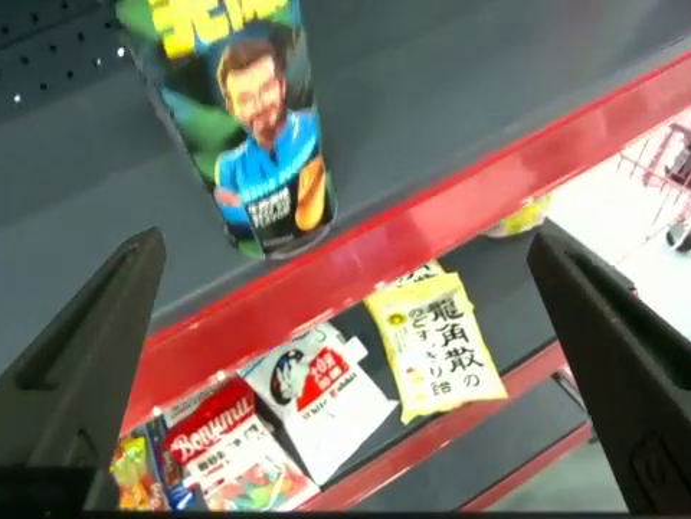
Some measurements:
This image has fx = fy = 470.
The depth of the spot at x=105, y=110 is 37.2cm.
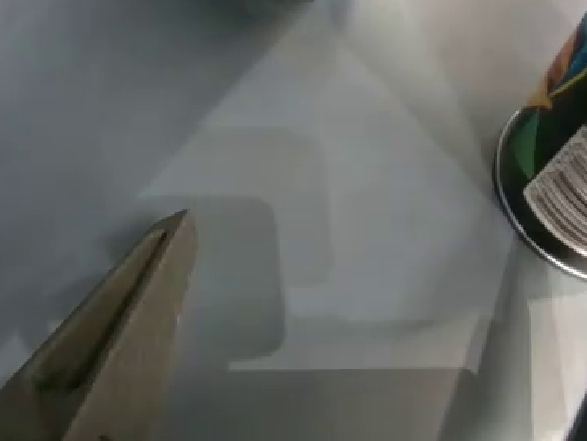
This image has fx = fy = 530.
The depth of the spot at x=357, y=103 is 16.2cm.
